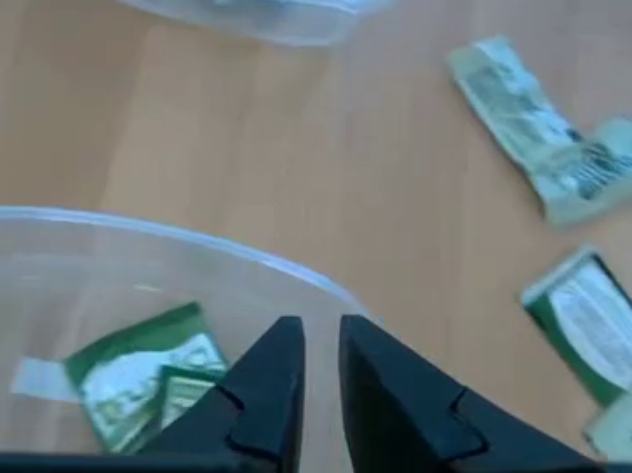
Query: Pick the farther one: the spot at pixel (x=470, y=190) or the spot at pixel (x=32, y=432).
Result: spot at pixel (x=470, y=190)
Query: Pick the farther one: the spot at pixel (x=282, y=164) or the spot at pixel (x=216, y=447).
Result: spot at pixel (x=282, y=164)
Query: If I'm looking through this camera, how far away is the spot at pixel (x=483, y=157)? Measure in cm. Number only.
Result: 24.7
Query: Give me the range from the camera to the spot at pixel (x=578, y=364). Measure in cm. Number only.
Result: 23.0
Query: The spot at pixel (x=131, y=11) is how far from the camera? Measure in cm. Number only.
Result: 22.8
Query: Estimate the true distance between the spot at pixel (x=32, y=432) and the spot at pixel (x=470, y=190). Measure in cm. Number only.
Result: 18.9
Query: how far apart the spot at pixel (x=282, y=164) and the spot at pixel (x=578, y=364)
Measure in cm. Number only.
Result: 13.9
